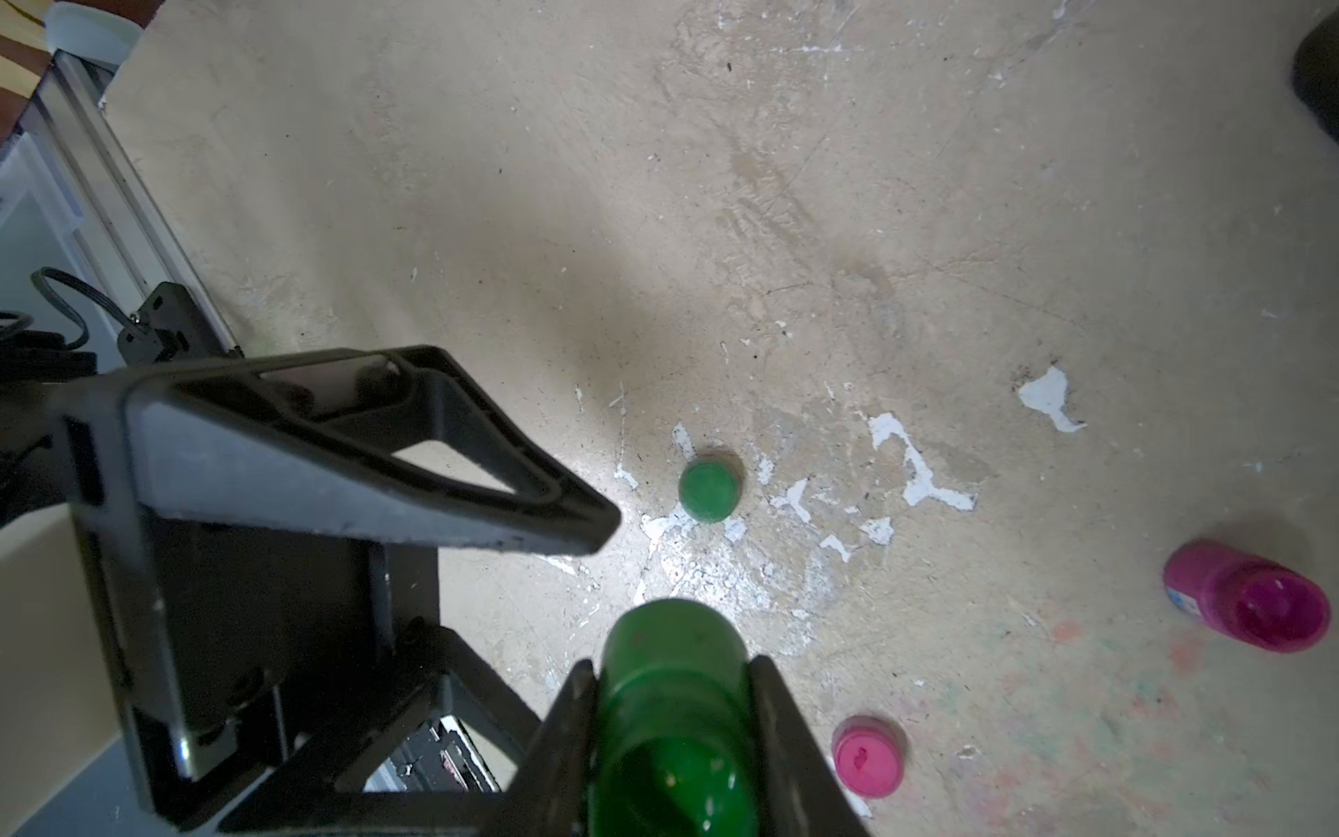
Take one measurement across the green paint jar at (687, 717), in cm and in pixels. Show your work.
Real size ≈ 2.7 cm
Edge pixels: (594, 717), (755, 717)
Apparent size = 755 − 594 = 161 px
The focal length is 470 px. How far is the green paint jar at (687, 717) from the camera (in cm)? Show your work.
Distance from the camera = focal length × real size / apparent size = 470 × 2.7 / 161 = 7.9 cm
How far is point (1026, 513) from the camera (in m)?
0.228
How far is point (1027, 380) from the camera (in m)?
0.226
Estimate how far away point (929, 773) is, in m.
0.242
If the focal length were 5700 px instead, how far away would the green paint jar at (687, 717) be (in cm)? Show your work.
Distance from the camera = focal length × real size / apparent size = 5700 × 2.7 / 161 = 95.6 cm
